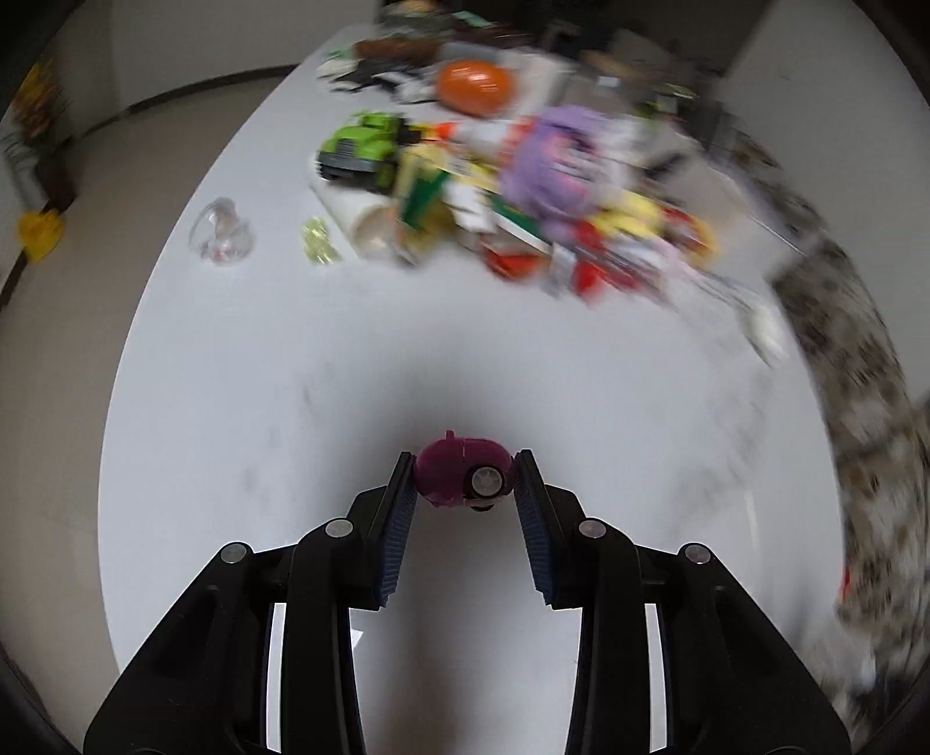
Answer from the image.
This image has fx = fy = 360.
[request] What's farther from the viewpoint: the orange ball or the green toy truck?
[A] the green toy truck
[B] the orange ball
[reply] B
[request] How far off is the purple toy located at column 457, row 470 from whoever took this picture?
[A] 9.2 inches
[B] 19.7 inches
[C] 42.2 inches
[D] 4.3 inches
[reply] D
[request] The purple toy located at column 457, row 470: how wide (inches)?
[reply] 0.9 inches.
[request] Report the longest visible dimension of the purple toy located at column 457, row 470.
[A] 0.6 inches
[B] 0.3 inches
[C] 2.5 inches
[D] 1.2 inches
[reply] D
